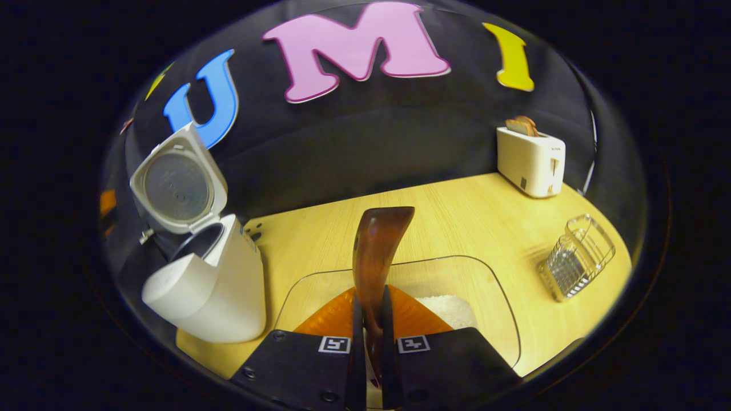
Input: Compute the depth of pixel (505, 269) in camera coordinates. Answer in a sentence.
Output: I'd estimate 9 inches.
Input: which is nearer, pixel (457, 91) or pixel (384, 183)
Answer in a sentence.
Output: The closer one is pixel (457, 91).
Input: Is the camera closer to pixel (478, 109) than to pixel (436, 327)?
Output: no
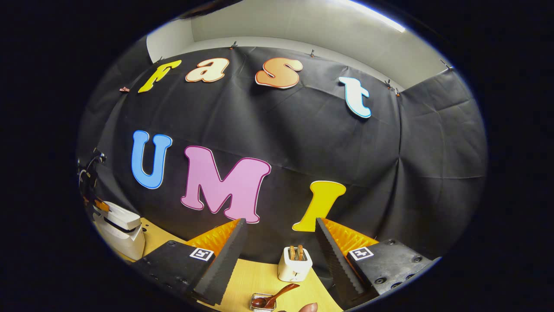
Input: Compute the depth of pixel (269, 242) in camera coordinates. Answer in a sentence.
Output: I'd estimate 22 inches.
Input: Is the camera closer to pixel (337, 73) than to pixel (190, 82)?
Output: no
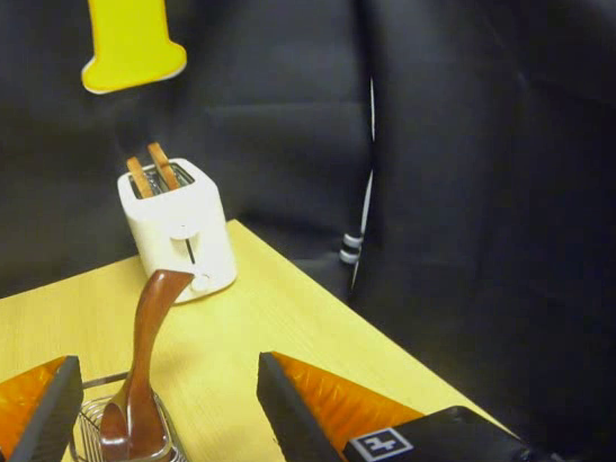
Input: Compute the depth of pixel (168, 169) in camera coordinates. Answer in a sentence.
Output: I'd estimate 19 inches.
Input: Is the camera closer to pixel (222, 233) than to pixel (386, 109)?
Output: yes
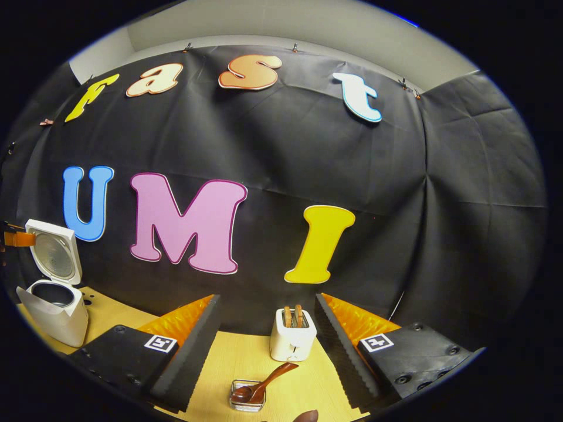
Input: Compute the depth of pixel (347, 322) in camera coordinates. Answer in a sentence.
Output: I'd estimate 4 inches.
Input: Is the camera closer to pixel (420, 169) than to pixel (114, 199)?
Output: no
